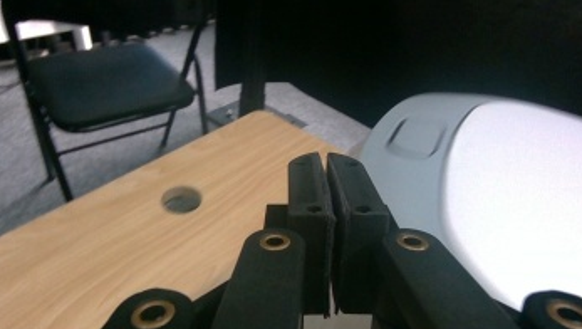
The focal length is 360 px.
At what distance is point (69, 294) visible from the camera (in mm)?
340

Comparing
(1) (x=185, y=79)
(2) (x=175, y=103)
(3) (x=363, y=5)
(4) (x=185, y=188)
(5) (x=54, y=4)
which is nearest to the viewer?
(4) (x=185, y=188)

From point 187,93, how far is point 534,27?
976 mm

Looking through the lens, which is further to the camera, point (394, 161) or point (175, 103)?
point (175, 103)

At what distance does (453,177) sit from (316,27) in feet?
4.493

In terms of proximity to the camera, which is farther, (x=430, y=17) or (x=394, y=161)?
(x=430, y=17)

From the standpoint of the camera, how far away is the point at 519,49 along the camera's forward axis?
104.9 centimetres

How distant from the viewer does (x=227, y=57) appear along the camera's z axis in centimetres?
145.4

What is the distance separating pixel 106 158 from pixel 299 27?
0.917 meters

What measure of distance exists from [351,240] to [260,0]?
136.7 centimetres

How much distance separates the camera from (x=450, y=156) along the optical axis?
0.548 ft

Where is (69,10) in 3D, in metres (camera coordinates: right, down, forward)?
(-0.434, -0.301, 0.707)

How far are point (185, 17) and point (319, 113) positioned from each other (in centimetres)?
100.9

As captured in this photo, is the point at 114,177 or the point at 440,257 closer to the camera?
the point at 440,257

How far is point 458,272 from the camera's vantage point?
63mm

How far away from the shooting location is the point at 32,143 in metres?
1.363

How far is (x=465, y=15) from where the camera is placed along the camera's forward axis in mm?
1100

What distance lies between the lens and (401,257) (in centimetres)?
6.8

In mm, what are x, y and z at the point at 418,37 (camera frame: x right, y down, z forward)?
(418, -416, 1204)

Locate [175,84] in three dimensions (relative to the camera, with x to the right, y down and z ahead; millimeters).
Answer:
(-321, -221, 1008)

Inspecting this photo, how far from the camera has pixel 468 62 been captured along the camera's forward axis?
1.140 m

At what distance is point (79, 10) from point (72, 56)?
384 mm

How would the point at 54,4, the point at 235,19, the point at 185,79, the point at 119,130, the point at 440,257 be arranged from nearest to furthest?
the point at 440,257 → the point at 54,4 → the point at 185,79 → the point at 235,19 → the point at 119,130
